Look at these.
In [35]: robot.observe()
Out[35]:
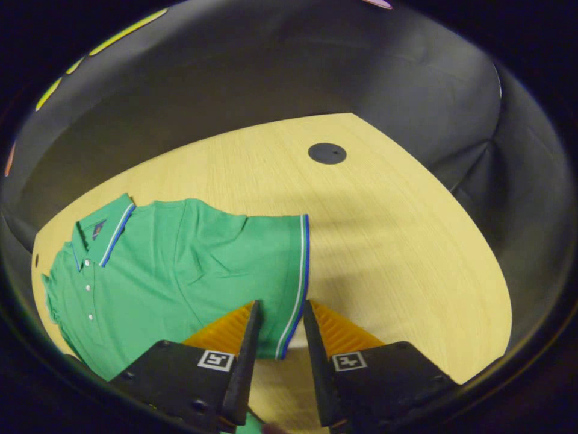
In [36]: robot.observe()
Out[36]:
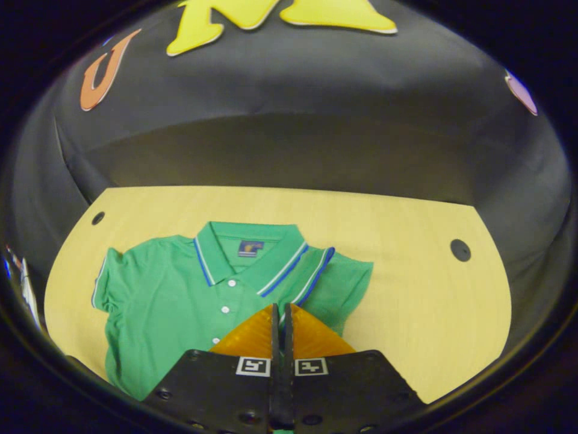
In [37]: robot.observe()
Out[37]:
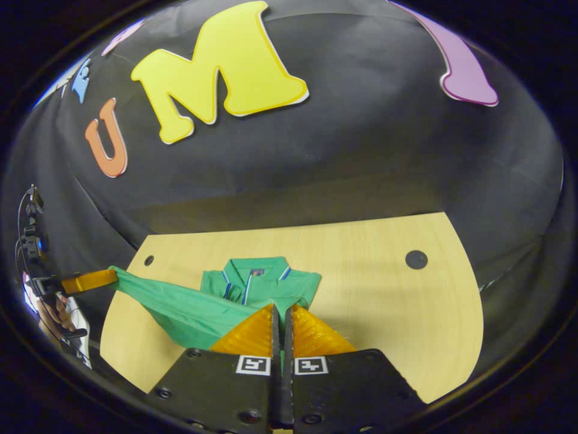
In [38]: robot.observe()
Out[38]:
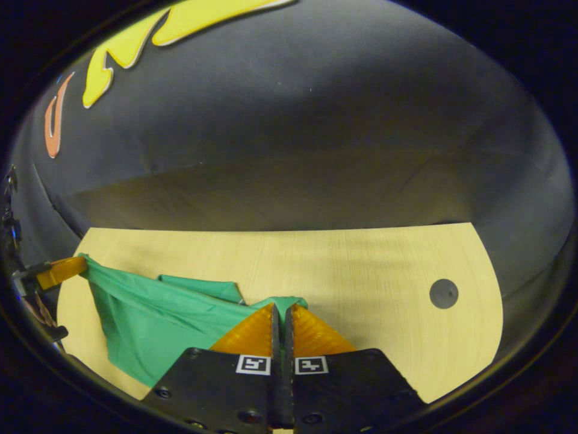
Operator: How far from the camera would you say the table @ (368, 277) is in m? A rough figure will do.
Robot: Approx. 0.24 metres.
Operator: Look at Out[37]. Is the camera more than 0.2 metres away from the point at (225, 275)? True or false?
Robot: True.
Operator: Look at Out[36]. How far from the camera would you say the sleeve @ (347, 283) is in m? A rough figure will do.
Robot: Approx. 0.22 metres.
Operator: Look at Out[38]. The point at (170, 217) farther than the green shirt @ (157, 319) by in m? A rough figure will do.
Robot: Approx. 0.10 metres.
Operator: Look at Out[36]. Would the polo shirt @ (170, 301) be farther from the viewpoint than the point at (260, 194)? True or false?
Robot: False.
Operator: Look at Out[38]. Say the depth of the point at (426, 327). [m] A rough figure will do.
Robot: Approx. 0.16 metres.
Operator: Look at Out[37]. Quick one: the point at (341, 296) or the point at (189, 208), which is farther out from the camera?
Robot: The point at (189, 208).
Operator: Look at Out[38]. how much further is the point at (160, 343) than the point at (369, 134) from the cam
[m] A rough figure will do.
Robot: Approx. 0.02 metres.
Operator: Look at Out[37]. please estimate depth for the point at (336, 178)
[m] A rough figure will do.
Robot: Approx. 0.36 metres.
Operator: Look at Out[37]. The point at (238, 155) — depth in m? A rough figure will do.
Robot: Approx. 0.35 metres.
